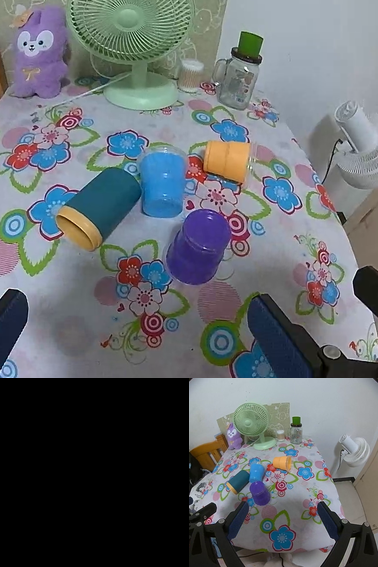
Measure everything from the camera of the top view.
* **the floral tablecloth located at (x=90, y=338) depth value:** 242 millimeters
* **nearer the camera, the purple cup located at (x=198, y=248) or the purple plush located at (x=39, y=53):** The purple cup
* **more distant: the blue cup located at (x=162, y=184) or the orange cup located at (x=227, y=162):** The orange cup
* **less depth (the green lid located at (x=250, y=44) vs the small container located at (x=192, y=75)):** The green lid
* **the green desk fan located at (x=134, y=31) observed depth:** 381 millimeters
